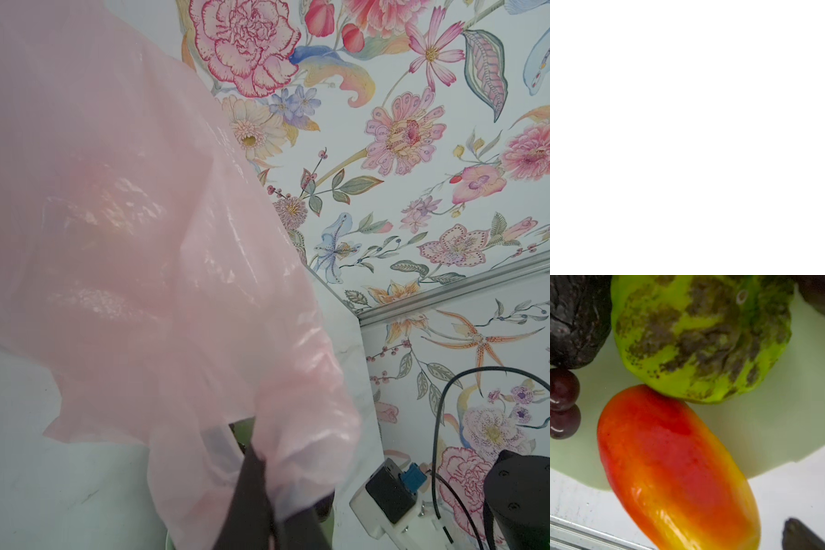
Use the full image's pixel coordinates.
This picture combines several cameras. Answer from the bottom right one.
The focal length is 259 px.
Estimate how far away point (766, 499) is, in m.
0.214
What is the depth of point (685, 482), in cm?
8.6
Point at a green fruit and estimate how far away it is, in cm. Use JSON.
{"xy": [701, 298], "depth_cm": 7.8}
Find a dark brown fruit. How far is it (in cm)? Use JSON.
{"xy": [552, 279], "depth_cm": 9.3}
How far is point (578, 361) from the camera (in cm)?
11.6
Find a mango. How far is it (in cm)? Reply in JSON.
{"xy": [677, 482], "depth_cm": 8.6}
